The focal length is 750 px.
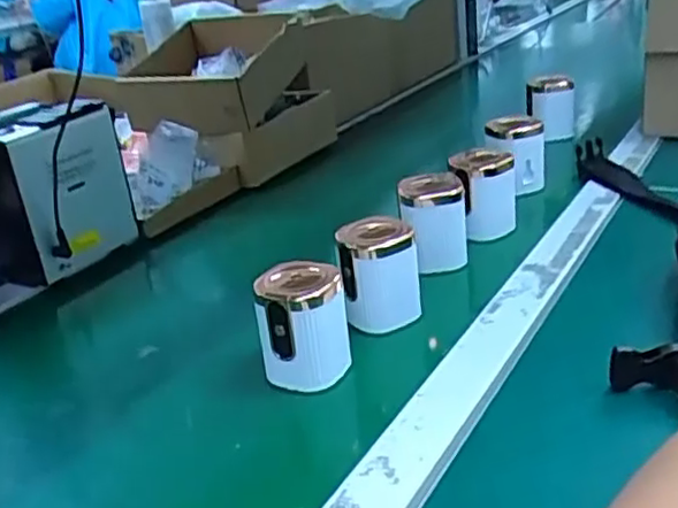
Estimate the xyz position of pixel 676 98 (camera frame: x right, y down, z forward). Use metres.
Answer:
(0.381, -0.176, 0.857)

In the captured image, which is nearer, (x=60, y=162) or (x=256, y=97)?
(x=60, y=162)

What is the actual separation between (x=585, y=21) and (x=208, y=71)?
171.3 cm

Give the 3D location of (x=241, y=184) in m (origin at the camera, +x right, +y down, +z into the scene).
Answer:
(-0.115, -0.082, 0.872)

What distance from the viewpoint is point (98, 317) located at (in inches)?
27.79

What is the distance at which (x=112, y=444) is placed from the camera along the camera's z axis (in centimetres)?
49.6

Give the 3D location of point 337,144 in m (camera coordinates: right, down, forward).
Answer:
(-0.002, -0.153, 1.036)

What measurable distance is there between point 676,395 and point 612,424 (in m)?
0.046

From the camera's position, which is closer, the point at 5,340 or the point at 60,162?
the point at 5,340

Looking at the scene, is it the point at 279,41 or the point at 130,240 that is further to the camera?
the point at 279,41

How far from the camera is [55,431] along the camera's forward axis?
0.507 meters

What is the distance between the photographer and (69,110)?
66.9cm

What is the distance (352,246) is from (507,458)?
0.189 m

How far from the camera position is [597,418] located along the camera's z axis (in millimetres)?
439

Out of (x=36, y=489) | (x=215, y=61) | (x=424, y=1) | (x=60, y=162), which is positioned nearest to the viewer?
(x=36, y=489)

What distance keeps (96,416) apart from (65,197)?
0.269 m

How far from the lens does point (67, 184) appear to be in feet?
2.268

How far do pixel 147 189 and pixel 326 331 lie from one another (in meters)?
0.407

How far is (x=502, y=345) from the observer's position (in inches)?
20.36

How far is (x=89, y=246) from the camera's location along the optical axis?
716 millimetres

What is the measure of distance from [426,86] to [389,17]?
23.5 cm

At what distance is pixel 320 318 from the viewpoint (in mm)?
485

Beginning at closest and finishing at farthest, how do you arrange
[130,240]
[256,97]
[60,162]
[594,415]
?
[594,415], [60,162], [130,240], [256,97]
